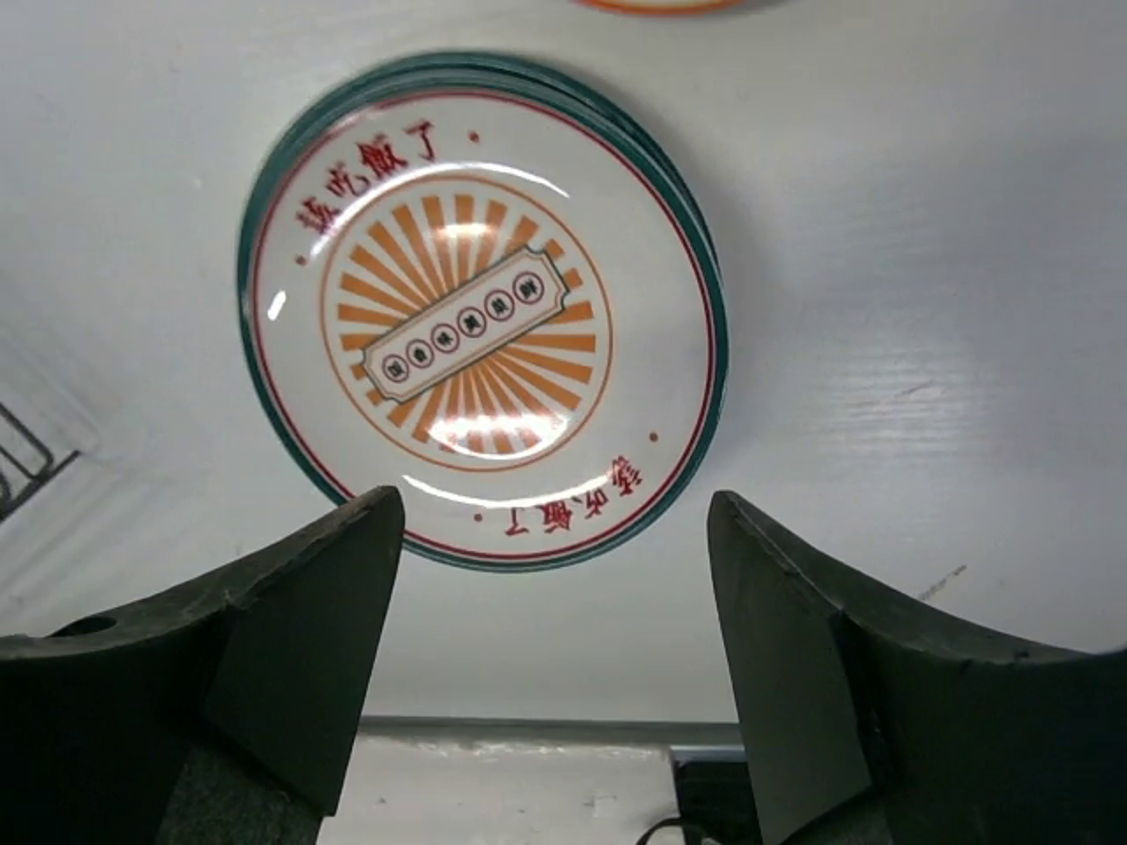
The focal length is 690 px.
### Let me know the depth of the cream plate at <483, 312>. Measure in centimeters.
25 centimeters

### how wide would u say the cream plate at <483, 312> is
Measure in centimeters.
18 centimeters

